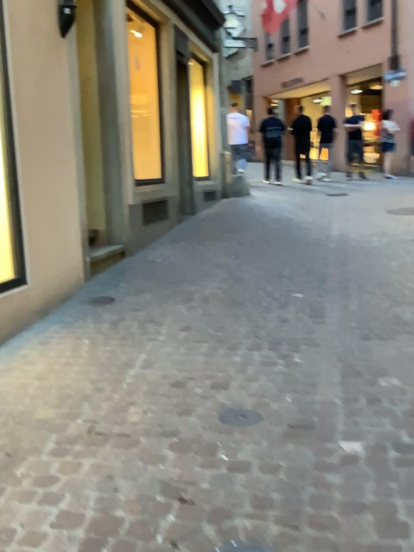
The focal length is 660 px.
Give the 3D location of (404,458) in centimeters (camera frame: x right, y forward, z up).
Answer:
(74, 245, -68)

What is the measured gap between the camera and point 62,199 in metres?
4.85

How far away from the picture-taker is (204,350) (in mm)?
3785

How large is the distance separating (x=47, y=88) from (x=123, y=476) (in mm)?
3154

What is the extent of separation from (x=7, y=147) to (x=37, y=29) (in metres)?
0.93

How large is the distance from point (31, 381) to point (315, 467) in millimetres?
1616

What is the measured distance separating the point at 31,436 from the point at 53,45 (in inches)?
121

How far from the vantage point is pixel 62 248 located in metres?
4.86

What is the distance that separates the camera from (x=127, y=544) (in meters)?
2.00

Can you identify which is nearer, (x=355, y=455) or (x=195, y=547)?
(x=195, y=547)

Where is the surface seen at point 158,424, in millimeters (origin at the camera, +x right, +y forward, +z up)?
(-208, 2827, -634)

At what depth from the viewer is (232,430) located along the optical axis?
108 inches

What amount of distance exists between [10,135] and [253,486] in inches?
113

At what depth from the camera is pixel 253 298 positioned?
488 cm

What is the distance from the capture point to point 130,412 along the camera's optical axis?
296 cm

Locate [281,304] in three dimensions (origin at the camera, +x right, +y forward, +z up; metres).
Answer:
(0.53, 4.69, -0.20)

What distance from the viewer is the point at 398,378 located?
323 centimetres

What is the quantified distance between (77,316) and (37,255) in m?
0.50

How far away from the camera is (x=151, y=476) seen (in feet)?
7.85
